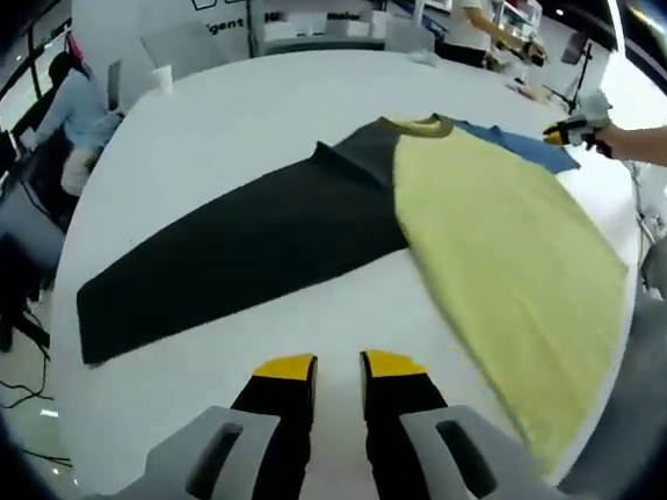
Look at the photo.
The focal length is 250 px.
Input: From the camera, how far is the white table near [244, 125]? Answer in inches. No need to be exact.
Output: About 12in
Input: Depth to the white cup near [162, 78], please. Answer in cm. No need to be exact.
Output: About 45cm
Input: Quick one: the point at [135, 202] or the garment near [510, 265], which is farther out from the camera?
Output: The point at [135, 202]
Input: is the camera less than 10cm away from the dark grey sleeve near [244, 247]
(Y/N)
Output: N
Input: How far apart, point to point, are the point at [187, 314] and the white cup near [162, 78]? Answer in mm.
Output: About 728mm
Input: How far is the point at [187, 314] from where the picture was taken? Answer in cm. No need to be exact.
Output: About 15cm
